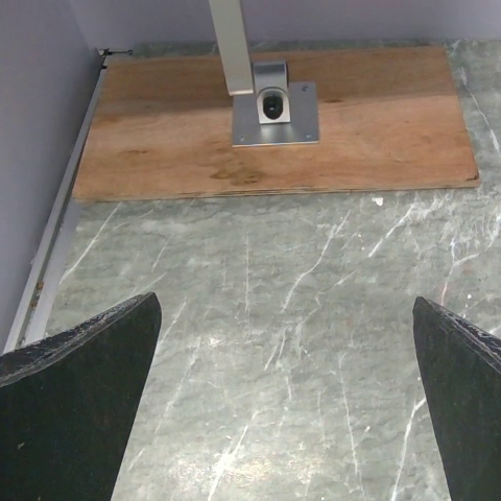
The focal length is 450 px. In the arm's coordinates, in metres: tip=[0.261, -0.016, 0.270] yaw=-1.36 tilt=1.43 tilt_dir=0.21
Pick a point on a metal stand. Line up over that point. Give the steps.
Metal stand: pixel (275, 103)
Where the gripper would land: (300, 437)
Error right in the picture ≈ -0.029 m
Error up in the picture ≈ 0.325 m
Picture right, in the arm's axes = (cos(yaw), sin(yaw)) = (cos(-1.36), sin(-1.36)) = (0.209, -0.978)
Picture up, in the arm's axes = (-sin(yaw), cos(yaw)) = (0.978, 0.209)
Move = error right × picture right + error up × picture up = -0.029 × (0.209, -0.978) + 0.325 × (0.978, 0.209) = (0.312, 0.096) m
New position = tip + move = (0.261, -0.016) + (0.312, 0.096) = (0.573, 0.080) m
Distance to move = √(0.312² + 0.096²) = 0.326 m
Lined up before moving (within 0.02 m)? 0.326 ≥ 0.02, so no
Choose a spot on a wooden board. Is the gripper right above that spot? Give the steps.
Wooden board: pixel (161, 153)
Where the gripper would land: (300, 437)
Error right in the picture ≈ -0.159 m
Error up in the picture ≈ 0.297 m
Picture right, in the arm's axes = (cos(yaw), sin(yaw)) = (cos(-1.36), sin(-1.36)) = (0.209, -0.978)
Picture up, in the arm's axes = (-sin(yaw), cos(yaw)) = (0.978, 0.209)
Move = error right × picture right + error up × picture up = -0.159 × (0.209, -0.978) + 0.297 × (0.978, 0.209) = (0.257, 0.218) m
New position = tip + move = (0.261, -0.016) + (0.257, 0.218) = (0.518, 0.202) m
Distance to move = √(0.257² + 0.218²) = 0.337 m
Lined up (within 0.02 m)? 0.337 ≥ 0.02, so no
